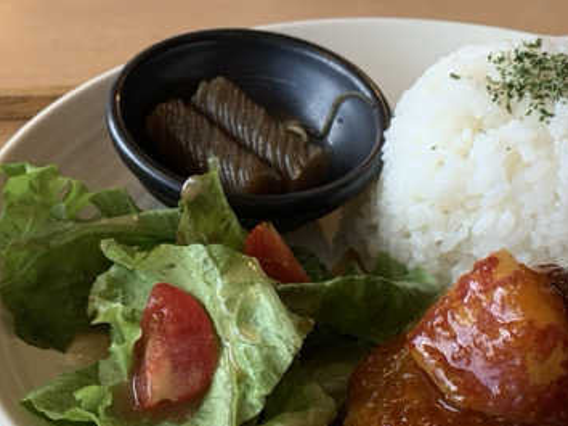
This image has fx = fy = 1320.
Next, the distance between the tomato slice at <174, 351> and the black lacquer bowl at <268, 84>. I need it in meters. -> 0.14 meters.
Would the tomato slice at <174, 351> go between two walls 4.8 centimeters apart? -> Yes.
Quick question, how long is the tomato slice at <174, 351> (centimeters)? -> 3 centimeters.
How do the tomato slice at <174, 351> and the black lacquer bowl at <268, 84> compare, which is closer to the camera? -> The tomato slice.
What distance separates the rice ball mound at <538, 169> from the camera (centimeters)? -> 41 centimeters.
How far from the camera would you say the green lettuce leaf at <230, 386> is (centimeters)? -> 36 centimeters.
